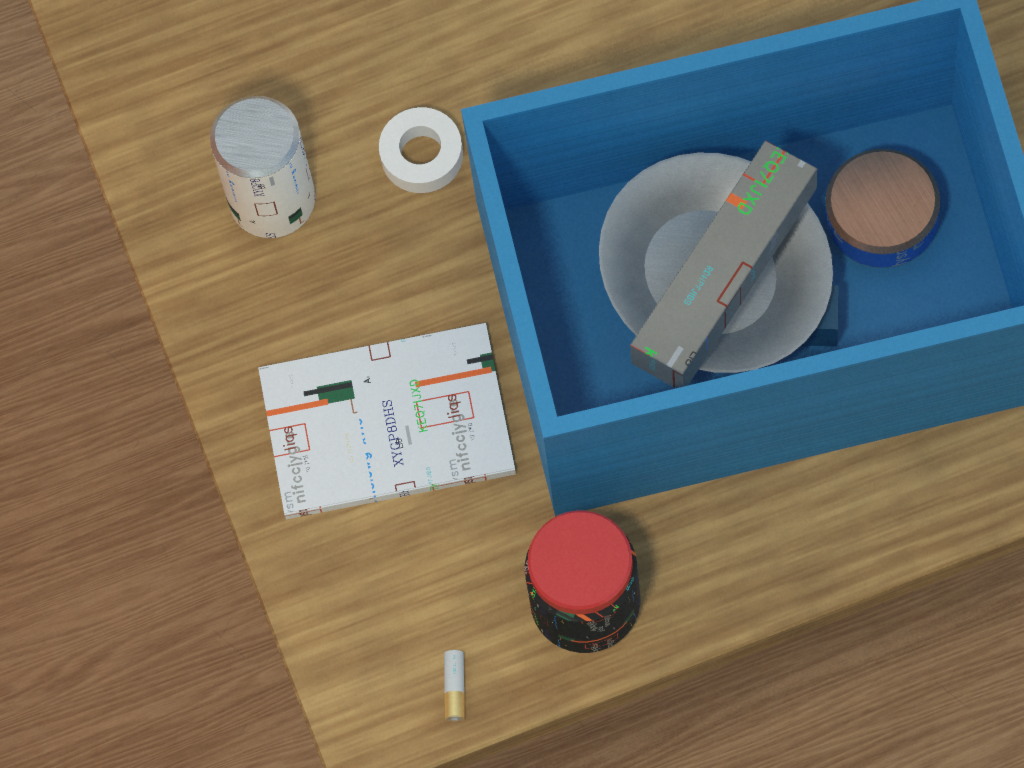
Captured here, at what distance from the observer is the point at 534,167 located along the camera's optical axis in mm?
3168

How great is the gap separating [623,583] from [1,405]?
1047mm

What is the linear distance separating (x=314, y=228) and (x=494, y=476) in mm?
245

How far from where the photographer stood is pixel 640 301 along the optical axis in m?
3.12

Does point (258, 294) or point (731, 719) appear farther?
point (731, 719)

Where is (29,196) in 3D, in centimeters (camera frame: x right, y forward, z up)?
(-44.8, 397.4, 17.4)

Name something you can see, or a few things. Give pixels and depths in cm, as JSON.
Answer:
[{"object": "book", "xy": [386, 421], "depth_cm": 316.4}, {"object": "battery", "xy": [454, 685], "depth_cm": 308.5}]

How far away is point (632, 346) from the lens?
3.06m

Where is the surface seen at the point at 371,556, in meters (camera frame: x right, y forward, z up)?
(-0.103, 3.139, -0.127)

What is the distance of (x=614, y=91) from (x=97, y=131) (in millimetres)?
438

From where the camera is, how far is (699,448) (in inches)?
121.09

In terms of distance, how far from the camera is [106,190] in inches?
128.21

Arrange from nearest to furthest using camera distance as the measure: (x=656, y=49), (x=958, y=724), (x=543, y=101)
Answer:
1. (x=543, y=101)
2. (x=656, y=49)
3. (x=958, y=724)

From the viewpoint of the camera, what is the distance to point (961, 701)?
12.298ft

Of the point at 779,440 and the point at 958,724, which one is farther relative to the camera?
the point at 958,724

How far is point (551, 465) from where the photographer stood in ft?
9.97

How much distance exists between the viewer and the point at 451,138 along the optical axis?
3.23 meters

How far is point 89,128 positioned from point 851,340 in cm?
60.7
